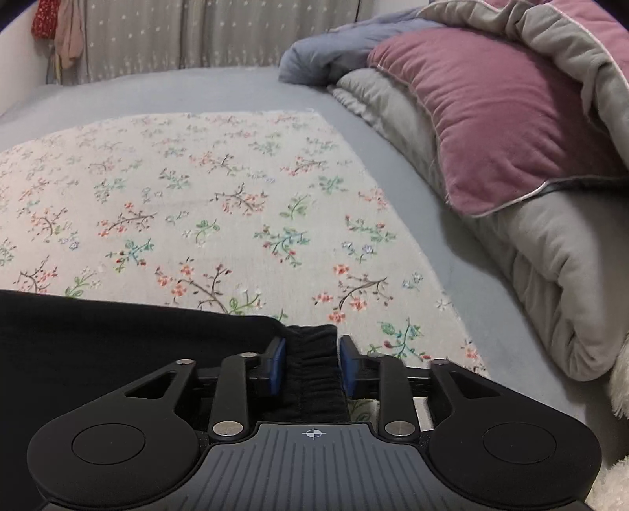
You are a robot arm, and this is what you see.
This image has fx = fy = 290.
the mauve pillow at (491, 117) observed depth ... 195 mm
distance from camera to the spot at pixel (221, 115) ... 455 mm
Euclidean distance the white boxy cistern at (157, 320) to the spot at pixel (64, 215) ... No white boxy cistern in view
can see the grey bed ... 1
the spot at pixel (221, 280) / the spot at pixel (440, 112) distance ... 268 mm
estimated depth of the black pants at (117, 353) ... 118 mm
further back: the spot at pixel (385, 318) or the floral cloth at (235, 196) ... The floral cloth at (235, 196)
